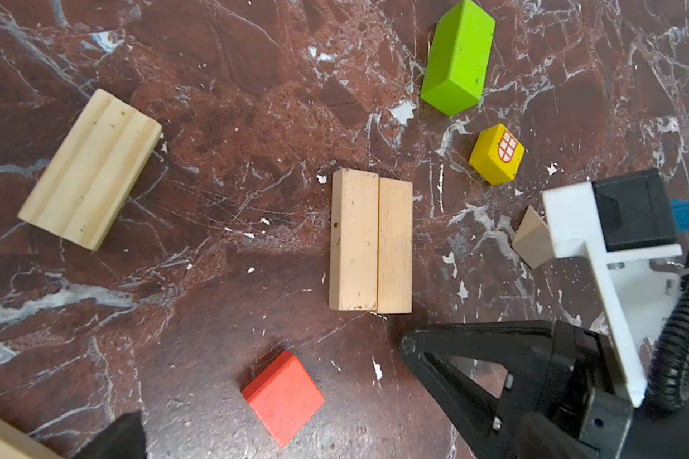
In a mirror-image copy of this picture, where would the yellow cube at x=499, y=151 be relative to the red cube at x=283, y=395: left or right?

Left.

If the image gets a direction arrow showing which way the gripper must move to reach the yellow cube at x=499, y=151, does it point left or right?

Right.

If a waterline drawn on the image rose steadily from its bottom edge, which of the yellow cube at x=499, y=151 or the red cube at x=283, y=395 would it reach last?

The yellow cube.

